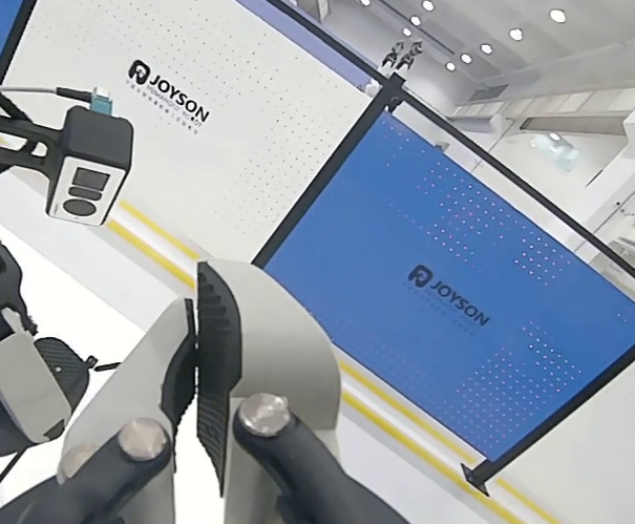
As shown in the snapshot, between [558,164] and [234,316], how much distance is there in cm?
680.5

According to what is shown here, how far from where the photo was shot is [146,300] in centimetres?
168.9

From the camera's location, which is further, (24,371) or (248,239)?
(248,239)

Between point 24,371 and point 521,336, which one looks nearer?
point 24,371

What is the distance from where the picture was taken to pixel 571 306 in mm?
1789

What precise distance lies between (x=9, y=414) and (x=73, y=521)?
152 mm

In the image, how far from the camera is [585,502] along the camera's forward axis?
2.221 m

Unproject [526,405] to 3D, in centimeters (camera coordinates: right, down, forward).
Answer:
(71.5, 51.7, 194.6)

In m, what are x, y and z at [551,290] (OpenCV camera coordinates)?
(0.724, 0.101, 1.774)

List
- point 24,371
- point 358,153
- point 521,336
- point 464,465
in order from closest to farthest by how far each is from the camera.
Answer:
point 24,371
point 358,153
point 521,336
point 464,465

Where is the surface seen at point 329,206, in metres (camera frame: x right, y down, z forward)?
(0.026, -0.165, 1.707)

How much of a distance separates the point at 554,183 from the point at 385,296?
5161 millimetres

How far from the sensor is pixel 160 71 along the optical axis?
1.669 meters

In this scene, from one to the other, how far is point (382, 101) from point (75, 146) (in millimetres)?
1487

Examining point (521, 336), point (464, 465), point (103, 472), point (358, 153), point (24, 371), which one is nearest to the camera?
point (103, 472)

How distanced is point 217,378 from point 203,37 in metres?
1.735

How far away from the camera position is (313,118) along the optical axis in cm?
168.7

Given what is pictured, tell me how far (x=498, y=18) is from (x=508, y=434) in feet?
19.699

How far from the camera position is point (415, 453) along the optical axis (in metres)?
2.083

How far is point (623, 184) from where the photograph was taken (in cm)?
530.6

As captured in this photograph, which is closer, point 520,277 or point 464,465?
point 520,277

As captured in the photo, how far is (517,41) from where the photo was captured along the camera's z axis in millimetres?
6783

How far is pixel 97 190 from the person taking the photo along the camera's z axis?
253 millimetres
